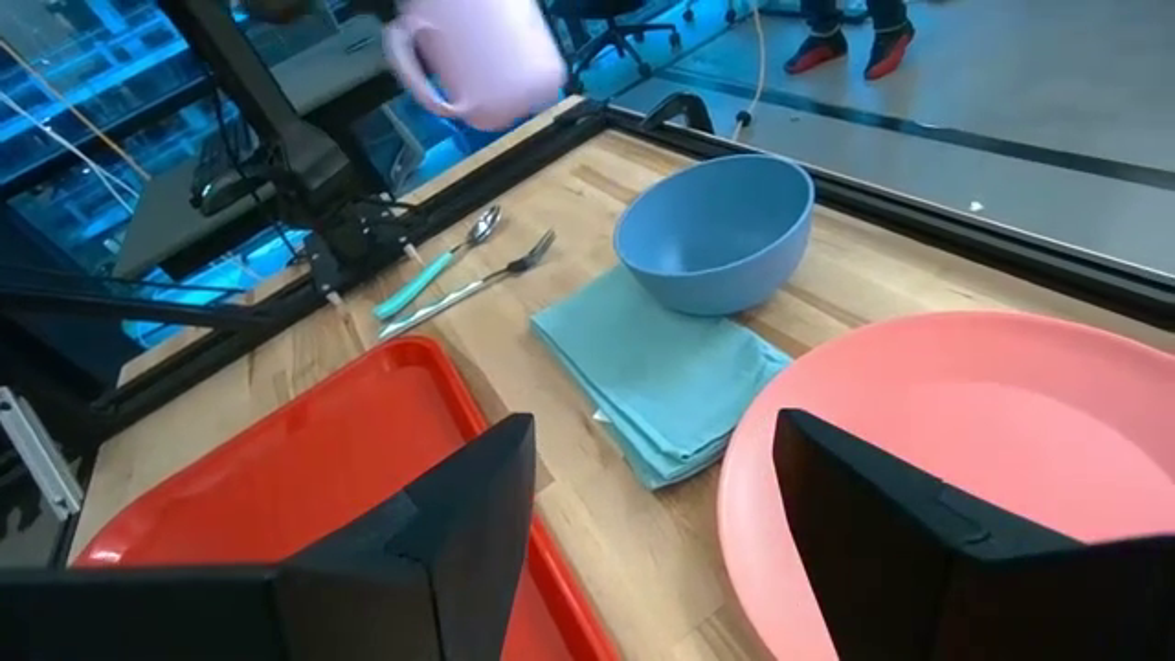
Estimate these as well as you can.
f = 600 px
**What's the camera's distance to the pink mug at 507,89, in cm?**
39.3

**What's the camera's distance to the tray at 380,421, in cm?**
50.9

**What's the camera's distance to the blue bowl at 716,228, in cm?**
50.1

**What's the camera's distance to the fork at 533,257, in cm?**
61.2

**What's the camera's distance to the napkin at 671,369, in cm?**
42.1

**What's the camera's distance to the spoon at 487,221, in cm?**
70.3

